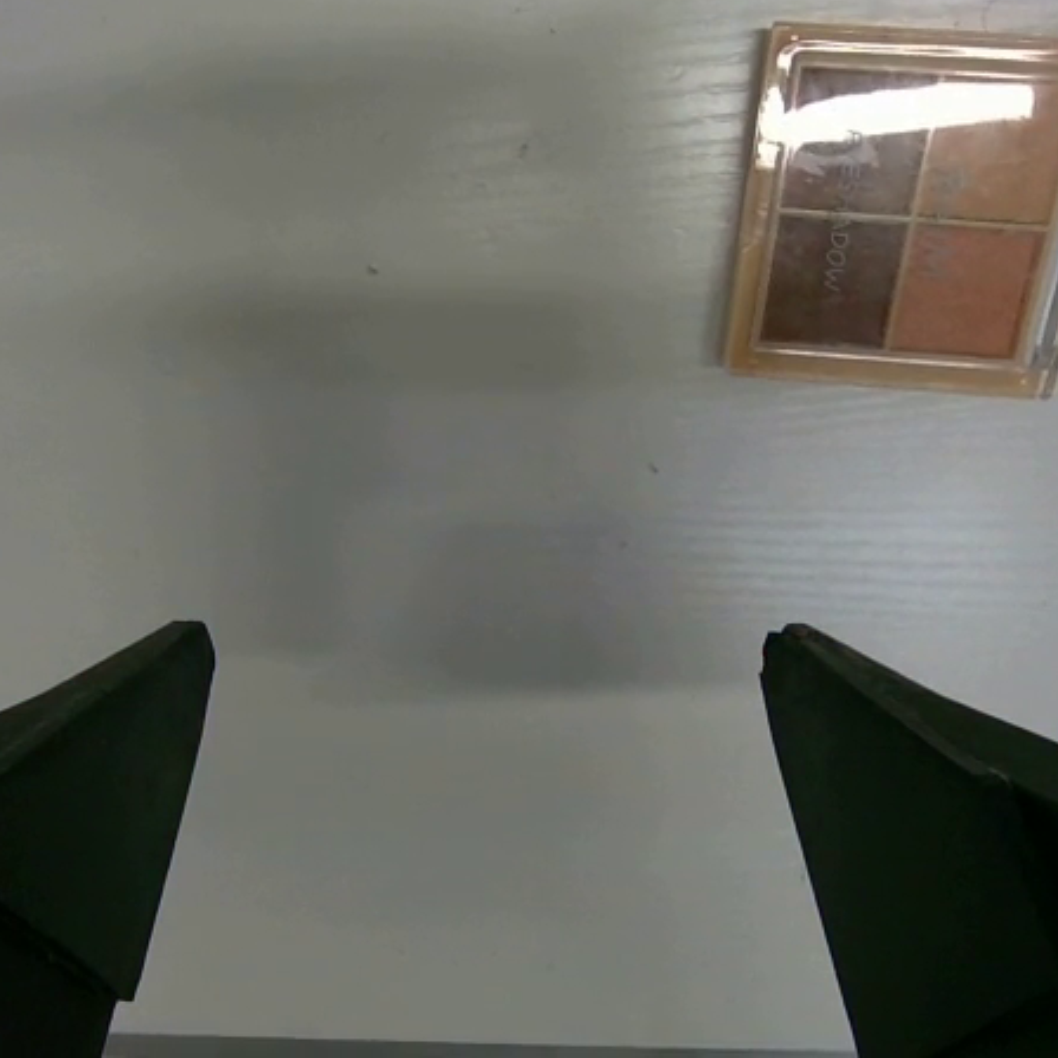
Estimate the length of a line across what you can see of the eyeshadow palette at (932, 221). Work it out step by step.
Real size ≈ 6.8 cm
Edge pixels: (913, 385), (955, 33)
Size in pixels = sqrt((955 - 913)^2 + (385 - 33)^2) = 354 px
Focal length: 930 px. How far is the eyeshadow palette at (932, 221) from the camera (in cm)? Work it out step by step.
Distance = focal length * real size / size in pixels = 930 * 6.8 / 354 = 17.9 cm
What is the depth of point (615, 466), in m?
0.216
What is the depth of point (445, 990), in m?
0.283
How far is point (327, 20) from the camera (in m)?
0.186
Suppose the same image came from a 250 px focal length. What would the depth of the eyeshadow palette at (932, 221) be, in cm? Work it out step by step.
Distance = focal length * real size / size in pixels = 250 * 6.8 / 354 = 4.8 cm
